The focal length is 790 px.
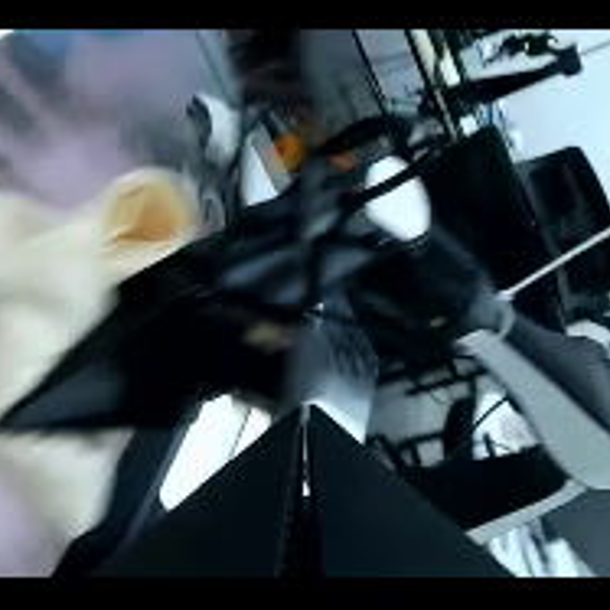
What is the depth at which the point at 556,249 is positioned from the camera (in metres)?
1.566

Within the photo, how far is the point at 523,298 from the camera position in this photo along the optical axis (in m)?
1.654

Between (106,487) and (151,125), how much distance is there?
0.407 m

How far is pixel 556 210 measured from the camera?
1616mm

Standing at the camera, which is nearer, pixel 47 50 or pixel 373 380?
pixel 47 50

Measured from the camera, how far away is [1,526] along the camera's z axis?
536mm

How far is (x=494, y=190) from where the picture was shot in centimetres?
161.6

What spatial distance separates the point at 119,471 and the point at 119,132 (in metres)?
0.343

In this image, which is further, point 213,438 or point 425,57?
point 425,57

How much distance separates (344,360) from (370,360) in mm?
110

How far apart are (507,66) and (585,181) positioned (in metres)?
0.949

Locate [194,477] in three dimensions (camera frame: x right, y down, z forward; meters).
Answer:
(-0.108, 0.168, 0.759)

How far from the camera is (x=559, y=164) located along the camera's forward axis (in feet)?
5.319

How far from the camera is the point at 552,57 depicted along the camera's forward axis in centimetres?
233.6

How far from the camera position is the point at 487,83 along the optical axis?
7.841 ft

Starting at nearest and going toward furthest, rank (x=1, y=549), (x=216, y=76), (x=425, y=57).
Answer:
(x=1, y=549) → (x=216, y=76) → (x=425, y=57)

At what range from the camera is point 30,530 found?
0.561 metres

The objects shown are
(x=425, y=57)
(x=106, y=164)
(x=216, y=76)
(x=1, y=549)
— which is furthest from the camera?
(x=425, y=57)

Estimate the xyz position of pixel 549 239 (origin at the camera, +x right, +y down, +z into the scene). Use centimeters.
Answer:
(48.7, -13.0, 156.4)

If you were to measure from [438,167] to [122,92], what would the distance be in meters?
1.005

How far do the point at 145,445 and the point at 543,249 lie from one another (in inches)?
42.26

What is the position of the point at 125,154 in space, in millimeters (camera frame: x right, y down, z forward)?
(-182, -152, 796)

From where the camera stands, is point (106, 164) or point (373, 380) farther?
point (373, 380)
